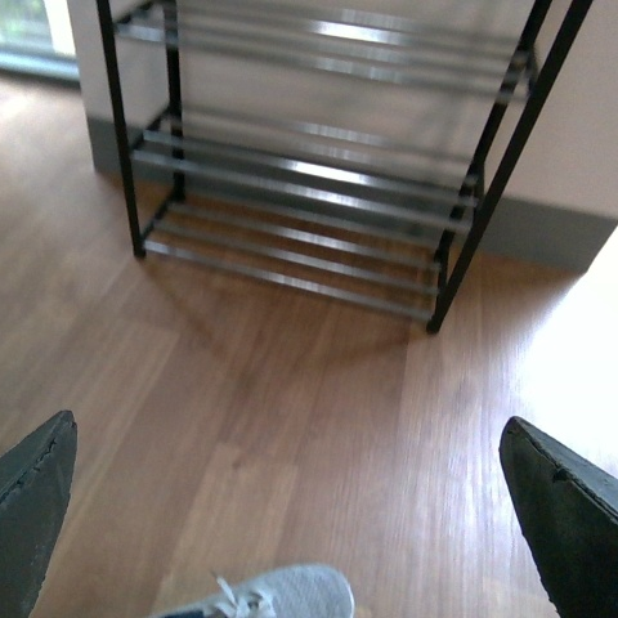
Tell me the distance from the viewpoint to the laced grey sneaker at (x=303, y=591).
47.8 cm

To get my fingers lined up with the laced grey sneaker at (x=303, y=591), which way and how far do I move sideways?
4.4 cm to the right

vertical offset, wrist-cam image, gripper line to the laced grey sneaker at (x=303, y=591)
39.5 cm down

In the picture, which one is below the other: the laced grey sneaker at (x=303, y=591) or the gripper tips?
the laced grey sneaker at (x=303, y=591)

